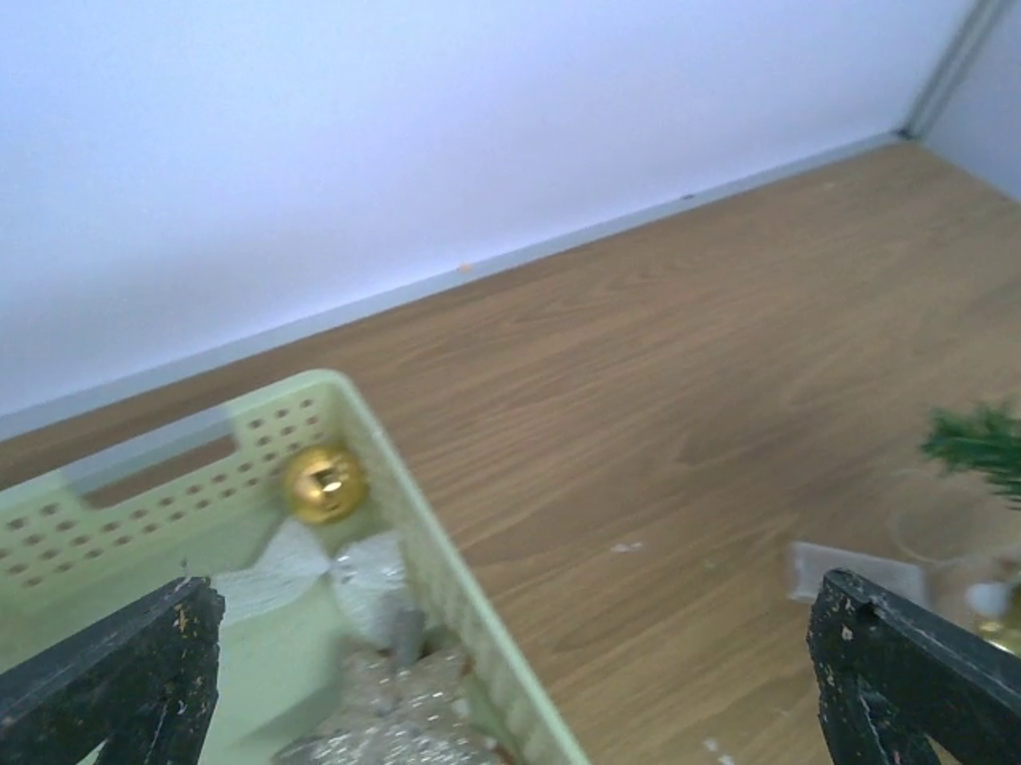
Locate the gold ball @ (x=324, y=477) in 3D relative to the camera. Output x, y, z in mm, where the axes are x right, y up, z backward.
(-106, -51, -361)
